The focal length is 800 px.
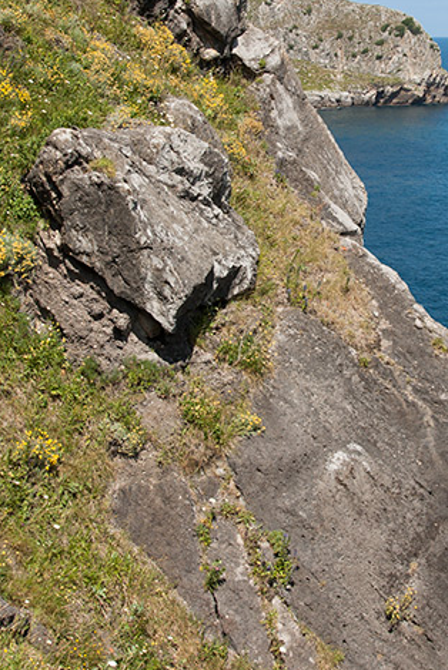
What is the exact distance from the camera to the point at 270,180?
64.6 feet

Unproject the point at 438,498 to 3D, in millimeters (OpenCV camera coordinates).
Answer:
(4287, 3239, 15869)

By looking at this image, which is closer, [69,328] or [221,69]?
[69,328]

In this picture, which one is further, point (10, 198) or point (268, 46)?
point (268, 46)

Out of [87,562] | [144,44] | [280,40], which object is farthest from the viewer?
[280,40]

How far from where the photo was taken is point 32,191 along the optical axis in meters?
14.9

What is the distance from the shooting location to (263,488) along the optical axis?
14.7 meters

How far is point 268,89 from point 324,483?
11719mm

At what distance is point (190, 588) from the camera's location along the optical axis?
44.4ft

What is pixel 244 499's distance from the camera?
14572mm

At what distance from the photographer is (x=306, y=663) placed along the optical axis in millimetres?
13707

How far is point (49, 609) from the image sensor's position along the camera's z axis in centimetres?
1196

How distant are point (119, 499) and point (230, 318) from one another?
4.18 metres

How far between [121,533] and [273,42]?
15199 millimetres

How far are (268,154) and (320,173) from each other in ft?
6.97

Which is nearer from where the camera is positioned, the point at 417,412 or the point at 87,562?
the point at 87,562

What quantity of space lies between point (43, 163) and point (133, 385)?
425 cm

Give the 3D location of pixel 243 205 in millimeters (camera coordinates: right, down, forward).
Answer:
(455, -2967, 18226)

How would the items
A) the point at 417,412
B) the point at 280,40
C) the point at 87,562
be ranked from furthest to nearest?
the point at 280,40
the point at 417,412
the point at 87,562

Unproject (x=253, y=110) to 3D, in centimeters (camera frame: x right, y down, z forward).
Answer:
(79, -607, 2125)

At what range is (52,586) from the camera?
12260 millimetres

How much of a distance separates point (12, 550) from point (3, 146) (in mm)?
7215

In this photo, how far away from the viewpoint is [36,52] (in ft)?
54.2
